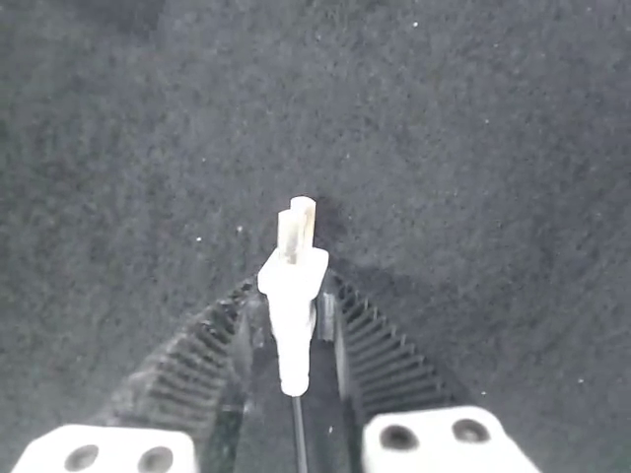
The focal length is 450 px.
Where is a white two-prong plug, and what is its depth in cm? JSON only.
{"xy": [293, 297], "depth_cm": 11.1}
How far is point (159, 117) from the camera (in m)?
0.112
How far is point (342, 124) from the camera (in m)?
0.115
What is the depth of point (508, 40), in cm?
11.4
